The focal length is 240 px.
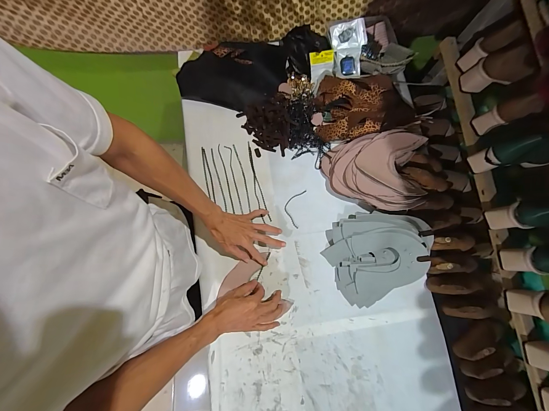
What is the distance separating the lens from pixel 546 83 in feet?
1.306

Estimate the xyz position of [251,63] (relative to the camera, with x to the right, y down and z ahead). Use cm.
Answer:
(-7.2, -43.3, 74.4)

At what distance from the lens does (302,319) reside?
603mm

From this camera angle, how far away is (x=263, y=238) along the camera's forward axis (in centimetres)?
59.5

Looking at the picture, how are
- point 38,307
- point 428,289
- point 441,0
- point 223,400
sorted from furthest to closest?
point 441,0 → point 428,289 → point 223,400 → point 38,307

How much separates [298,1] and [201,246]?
2.596 ft

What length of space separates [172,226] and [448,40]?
0.861 meters

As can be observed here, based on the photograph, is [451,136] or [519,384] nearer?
[519,384]

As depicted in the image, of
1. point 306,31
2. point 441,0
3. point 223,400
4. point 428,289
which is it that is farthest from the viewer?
point 441,0

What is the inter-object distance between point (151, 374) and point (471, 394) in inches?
27.20

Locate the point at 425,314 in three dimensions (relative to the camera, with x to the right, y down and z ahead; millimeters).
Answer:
(382, 277, 616)

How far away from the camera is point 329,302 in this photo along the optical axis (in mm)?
613

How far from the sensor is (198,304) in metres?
0.583

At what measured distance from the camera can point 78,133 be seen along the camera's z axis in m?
0.273

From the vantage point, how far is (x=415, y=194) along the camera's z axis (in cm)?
63.2

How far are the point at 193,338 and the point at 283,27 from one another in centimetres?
93.7

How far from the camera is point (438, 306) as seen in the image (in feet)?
2.000

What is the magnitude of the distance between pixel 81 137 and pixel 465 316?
830mm

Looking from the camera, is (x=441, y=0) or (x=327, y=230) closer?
(x=327, y=230)

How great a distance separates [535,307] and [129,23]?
1.289 meters

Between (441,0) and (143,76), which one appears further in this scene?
(143,76)

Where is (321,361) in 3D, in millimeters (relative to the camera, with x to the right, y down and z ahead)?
(113, 376, 586)

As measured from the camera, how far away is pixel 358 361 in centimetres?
58.9
